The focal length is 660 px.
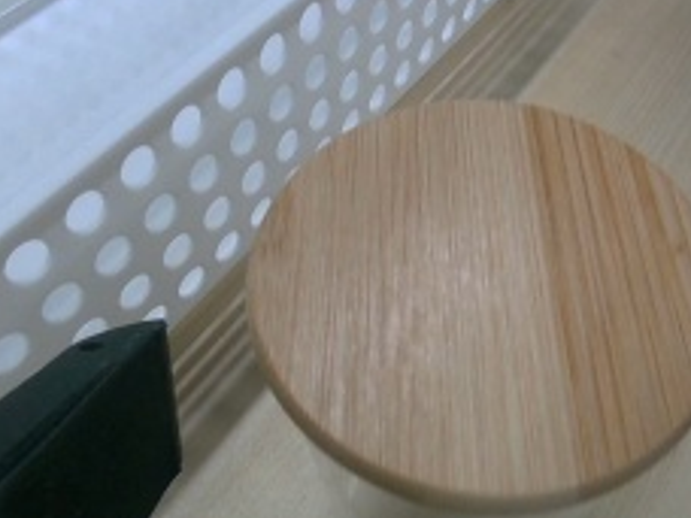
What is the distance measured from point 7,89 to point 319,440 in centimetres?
22.0

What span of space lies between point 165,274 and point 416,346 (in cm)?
9.6

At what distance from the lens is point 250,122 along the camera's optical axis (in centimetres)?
16.4

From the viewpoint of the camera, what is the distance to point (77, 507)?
69 mm

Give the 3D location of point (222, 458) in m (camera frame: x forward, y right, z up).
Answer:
(0.167, -0.031, -0.050)

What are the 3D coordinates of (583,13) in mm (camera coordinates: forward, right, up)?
(258, 95, 98)

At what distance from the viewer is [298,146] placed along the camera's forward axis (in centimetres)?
18.8

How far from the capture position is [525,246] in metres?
0.094

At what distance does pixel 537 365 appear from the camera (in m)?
0.082

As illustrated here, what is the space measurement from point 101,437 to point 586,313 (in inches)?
2.43

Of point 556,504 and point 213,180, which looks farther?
point 213,180

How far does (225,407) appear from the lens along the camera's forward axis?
0.175 meters

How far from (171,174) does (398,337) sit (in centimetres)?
8.2

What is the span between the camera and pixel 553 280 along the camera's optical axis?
0.090 m

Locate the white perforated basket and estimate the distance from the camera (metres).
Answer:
[153, 162], 0.143 metres

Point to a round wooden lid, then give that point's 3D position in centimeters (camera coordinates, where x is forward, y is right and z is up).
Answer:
(483, 322), at (8.7, 1.9, -0.9)

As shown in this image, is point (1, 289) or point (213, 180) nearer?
point (1, 289)

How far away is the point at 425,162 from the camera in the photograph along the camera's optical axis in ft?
0.351

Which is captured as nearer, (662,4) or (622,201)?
(622,201)
